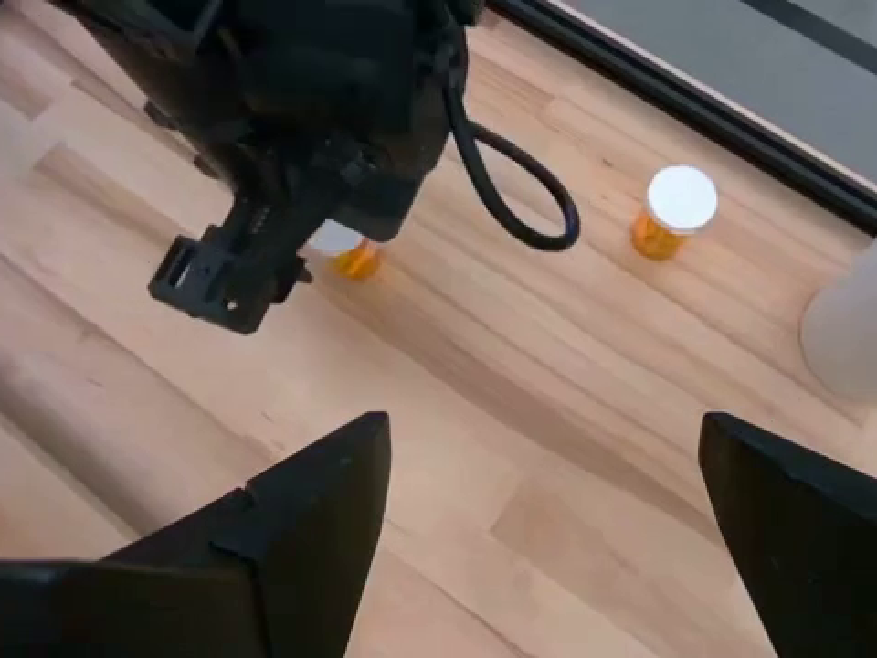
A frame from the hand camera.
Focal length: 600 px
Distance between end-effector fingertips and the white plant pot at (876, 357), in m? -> 0.304
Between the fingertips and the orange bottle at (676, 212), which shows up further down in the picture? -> the fingertips
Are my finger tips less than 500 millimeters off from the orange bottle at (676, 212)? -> yes
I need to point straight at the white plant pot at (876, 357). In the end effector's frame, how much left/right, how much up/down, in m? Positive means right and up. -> (0.204, -0.075)
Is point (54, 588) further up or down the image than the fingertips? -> down
